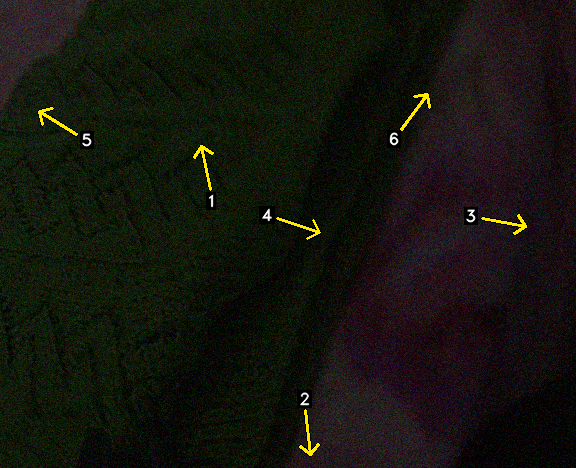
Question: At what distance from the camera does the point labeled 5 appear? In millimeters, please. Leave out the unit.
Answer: 275

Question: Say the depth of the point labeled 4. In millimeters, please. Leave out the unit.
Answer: 192

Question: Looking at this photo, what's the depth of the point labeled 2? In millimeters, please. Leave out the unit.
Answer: 158

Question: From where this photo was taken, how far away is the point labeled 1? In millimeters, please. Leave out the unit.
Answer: 220

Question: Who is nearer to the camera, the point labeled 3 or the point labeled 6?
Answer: point labeled 3

